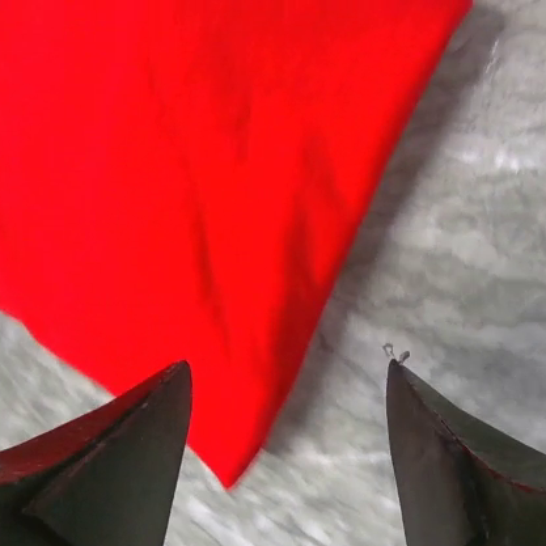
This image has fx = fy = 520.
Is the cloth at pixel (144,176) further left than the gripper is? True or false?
true
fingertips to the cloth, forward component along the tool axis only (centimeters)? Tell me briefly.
Approx. 7.5 centimetres.
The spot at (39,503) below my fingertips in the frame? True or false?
True.
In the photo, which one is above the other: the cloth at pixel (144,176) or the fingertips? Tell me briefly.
In the photo, the cloth at pixel (144,176) is above the fingertips.
